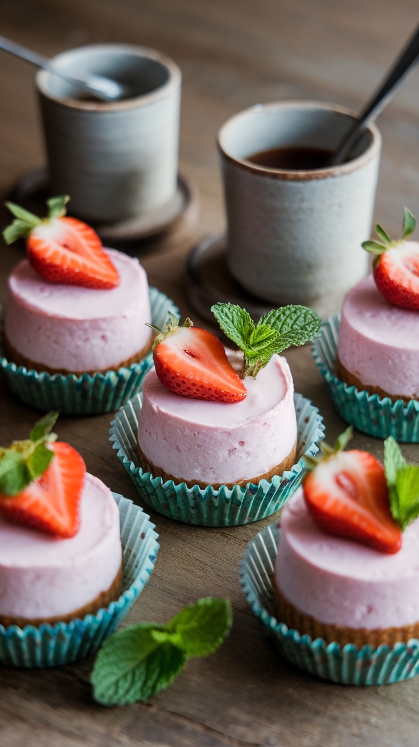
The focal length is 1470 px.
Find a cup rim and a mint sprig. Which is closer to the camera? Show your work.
Cup rim: pixel (308, 172), depth ≈ 60.9 cm
Mint sprig: pixel (157, 652), depth ≈ 49.3 cm
Comparison: 49.3 < 60.9
Answer: mint sprig
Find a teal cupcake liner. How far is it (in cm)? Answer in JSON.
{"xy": [208, 497], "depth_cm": 54.3}
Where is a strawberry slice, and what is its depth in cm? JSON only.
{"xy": [352, 500], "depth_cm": 48.2}
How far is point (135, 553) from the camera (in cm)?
52.7
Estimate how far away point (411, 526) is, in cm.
48.9
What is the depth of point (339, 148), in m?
0.646
